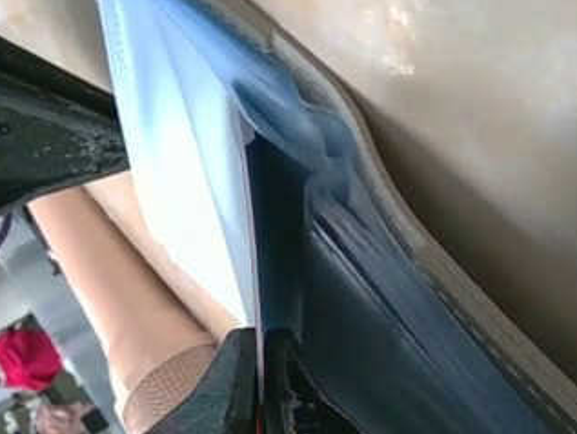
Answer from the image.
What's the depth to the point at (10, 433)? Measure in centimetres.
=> The depth is 348.5 cm.
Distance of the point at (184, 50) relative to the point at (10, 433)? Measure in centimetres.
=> Approximately 370.0 cm.
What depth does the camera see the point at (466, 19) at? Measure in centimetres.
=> Looks like 8.6 cm.
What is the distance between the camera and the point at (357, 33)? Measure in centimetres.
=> Maybe 10.5 cm.
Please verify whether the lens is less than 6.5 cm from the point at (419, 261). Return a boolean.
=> False
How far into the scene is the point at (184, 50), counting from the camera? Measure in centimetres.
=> 14.1 cm, roughly.
